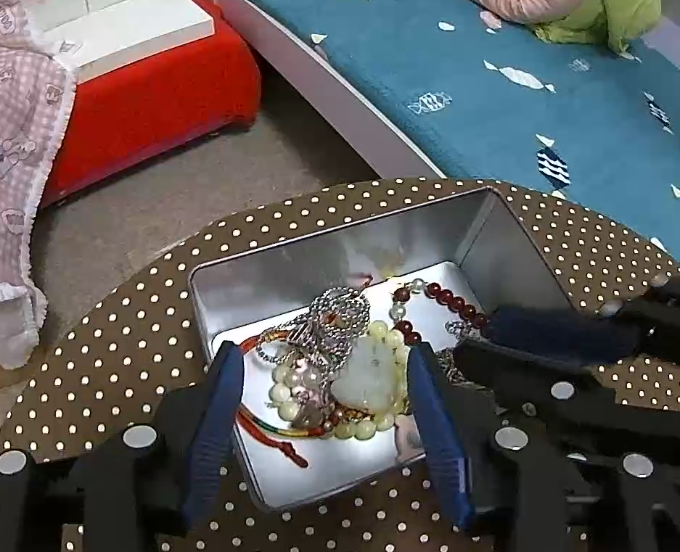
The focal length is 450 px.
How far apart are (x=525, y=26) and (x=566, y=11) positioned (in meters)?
0.132

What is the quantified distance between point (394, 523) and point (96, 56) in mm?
1069

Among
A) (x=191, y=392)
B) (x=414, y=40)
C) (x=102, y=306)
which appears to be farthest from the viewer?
(x=414, y=40)

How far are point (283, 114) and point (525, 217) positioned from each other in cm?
117.9

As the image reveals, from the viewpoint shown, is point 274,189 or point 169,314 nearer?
point 169,314

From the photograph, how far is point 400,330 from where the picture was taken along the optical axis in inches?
8.87

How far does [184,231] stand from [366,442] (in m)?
0.984

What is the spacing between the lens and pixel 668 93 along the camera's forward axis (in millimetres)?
971

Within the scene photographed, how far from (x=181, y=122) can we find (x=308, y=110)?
441 mm

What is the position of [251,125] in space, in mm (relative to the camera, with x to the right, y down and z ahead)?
(-267, -455, 1277)

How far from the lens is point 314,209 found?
263 millimetres

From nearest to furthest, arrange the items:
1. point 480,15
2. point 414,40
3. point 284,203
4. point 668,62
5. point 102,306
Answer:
1. point 102,306
2. point 284,203
3. point 414,40
4. point 480,15
5. point 668,62

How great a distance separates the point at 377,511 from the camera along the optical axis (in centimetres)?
18.4

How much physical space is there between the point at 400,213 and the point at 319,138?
1.172m

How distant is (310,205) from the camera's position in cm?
26.4

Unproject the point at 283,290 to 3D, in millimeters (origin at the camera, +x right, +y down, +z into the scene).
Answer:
(-26, 7, 201)

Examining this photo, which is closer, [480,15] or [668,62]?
[480,15]

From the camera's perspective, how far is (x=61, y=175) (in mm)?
936

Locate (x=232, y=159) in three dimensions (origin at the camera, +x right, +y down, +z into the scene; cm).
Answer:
(-30.5, -32.8, 121.1)

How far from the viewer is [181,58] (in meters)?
0.923

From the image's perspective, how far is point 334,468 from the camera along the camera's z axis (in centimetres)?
19.0

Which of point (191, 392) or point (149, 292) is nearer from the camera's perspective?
point (191, 392)

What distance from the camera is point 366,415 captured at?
19.6 centimetres
